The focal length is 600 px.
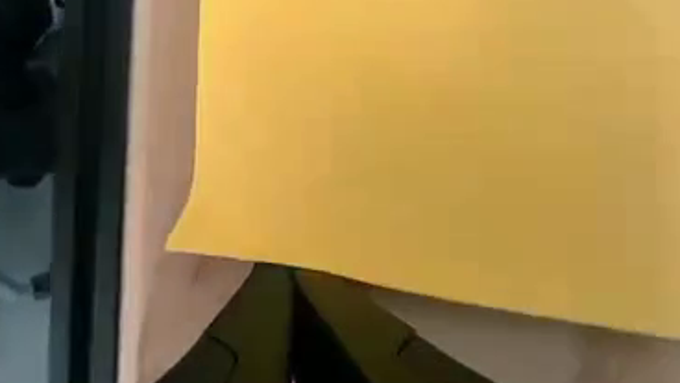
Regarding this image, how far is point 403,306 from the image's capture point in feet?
0.34

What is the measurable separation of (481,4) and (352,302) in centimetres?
5.2

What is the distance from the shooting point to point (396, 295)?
106 mm

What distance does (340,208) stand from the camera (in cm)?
10.6

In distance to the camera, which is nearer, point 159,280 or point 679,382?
point 679,382

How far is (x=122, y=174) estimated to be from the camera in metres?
0.12

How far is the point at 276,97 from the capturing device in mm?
108

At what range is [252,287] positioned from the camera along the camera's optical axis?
0.09 m

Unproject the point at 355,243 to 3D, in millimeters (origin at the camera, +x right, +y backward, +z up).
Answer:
(2, -106, -9)

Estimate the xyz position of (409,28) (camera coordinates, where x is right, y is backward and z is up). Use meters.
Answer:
(0.011, -0.104, 0.027)

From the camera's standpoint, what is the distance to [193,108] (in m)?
0.11

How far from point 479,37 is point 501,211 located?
28 mm

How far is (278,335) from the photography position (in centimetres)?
7.3

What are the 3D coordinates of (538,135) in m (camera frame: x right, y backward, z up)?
(0.031, -0.101, 0.009)

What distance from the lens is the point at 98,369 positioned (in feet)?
0.40

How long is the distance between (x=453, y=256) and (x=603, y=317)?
2.3 cm

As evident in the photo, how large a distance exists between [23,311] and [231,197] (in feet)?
3.87

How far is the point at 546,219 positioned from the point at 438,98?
2.5cm

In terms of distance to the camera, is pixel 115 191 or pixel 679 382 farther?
pixel 115 191

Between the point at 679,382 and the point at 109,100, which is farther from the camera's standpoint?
the point at 109,100

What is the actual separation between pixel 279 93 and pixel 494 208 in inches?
1.62
